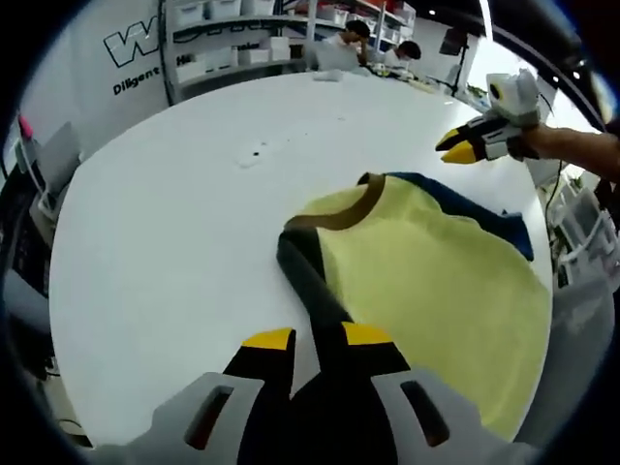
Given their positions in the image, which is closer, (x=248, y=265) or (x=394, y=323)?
(x=394, y=323)

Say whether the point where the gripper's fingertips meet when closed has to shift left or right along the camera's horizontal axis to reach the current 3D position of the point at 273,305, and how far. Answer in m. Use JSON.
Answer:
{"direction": "left", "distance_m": 0.031}

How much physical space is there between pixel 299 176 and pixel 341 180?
0.056 m

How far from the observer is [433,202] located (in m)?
0.233

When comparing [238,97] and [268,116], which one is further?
[238,97]

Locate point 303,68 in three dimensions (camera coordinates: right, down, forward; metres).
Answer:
(-0.125, -2.027, 1.952)

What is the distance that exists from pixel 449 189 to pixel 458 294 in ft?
0.472

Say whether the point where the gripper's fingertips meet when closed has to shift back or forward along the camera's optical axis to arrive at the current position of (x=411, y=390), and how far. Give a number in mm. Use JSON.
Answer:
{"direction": "back", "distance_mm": 73}

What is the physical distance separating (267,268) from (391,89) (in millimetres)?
990

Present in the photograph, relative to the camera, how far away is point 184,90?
141.2 cm

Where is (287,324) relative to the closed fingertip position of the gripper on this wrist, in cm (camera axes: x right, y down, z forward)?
(-1.9, 2.5, 3.1)

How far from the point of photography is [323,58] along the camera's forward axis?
0.927m

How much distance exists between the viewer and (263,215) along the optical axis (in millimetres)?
223

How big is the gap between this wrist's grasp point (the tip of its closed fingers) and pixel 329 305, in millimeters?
15

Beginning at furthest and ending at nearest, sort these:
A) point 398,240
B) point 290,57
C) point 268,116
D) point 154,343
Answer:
point 290,57 → point 268,116 → point 398,240 → point 154,343

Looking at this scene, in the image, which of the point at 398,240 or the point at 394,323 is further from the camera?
the point at 398,240

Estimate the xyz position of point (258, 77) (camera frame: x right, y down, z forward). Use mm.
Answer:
(-700, -1950, 1979)

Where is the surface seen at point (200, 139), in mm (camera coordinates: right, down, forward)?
(-224, -182, 332)

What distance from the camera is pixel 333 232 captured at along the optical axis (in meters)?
0.200

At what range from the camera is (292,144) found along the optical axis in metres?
0.320

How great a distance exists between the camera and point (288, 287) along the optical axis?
17.6 centimetres

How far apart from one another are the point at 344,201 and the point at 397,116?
1.448ft

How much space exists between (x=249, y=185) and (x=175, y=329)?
7.53 inches

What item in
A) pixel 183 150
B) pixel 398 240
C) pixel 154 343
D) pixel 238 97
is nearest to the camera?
pixel 154 343

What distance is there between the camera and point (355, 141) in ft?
1.125

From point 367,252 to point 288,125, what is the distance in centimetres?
30.9

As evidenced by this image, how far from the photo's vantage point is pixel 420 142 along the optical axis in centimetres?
38.3
